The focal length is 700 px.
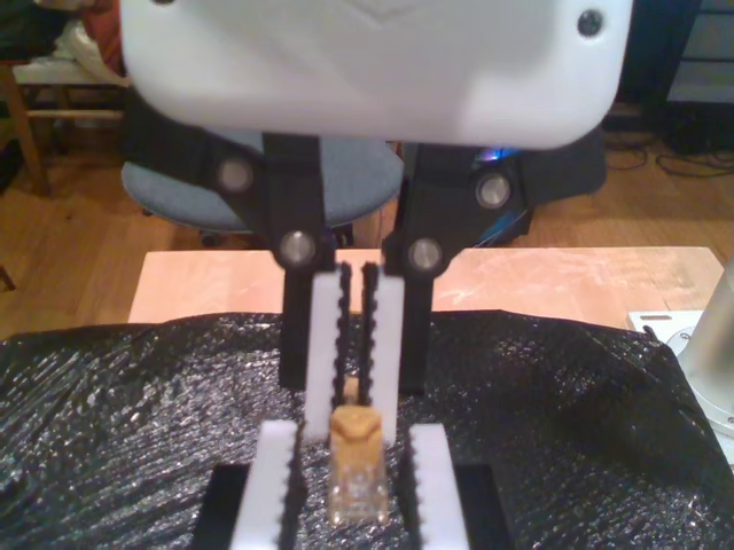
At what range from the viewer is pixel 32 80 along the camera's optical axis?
186.6 centimetres

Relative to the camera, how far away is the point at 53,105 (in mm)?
2162

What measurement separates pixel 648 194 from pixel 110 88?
67.04 inches

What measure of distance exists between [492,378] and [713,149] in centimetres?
232.8

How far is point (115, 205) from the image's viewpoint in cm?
203.7

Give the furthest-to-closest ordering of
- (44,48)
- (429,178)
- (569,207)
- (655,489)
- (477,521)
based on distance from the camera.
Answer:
1. (569,207)
2. (44,48)
3. (655,489)
4. (429,178)
5. (477,521)

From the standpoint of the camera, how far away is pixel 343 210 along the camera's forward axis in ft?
4.225

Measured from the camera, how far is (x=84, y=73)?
183.4 centimetres

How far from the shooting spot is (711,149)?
2.481 metres

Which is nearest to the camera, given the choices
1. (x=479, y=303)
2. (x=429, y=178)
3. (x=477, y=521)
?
(x=477, y=521)

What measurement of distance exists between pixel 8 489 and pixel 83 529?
0.191 feet

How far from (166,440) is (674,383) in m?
0.367

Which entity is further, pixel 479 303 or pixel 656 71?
pixel 656 71

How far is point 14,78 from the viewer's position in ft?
6.127

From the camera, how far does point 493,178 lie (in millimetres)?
158

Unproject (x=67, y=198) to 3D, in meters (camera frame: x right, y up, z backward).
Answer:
(-0.877, 0.237, -2.054)

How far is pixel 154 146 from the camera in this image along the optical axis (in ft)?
0.501

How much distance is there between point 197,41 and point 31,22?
1.856m

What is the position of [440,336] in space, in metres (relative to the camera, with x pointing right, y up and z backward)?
(0.056, -0.044, -0.543)

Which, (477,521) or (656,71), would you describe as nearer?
(477,521)

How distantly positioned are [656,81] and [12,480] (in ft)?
7.872

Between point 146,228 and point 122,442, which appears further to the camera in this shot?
point 146,228

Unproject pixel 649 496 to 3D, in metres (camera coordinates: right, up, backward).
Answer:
(0.180, -0.138, -0.451)
